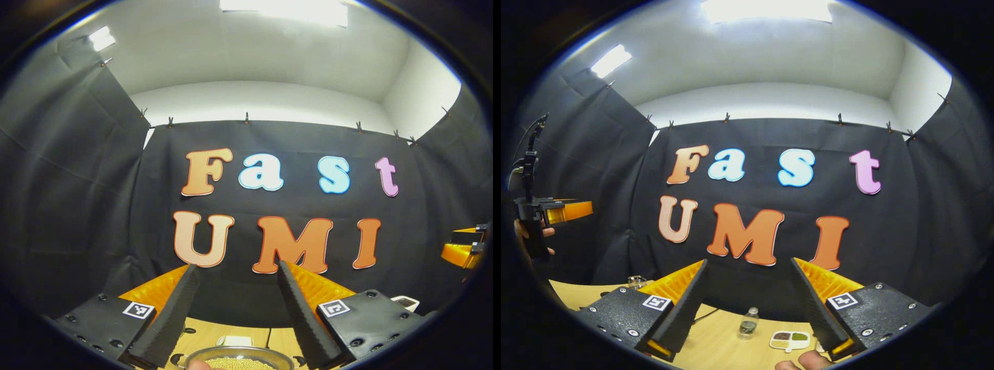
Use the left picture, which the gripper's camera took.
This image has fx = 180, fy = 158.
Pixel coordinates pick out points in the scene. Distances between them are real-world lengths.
From the point at (98,175) to the point at (155,80) it is 1553 millimetres.
As far as I can tell, the point at (179,250) is 584 millimetres from the camera.
The Euclidean distance from the point at (376,226) to the point at (190,127) measures 958 millimetres.
Seen from the camera, the point at (376,226) lies at a depth of 511 millimetres.
Depth-wise, of the point at (190,127) and the point at (227,287), the nearer is the point at (227,287).
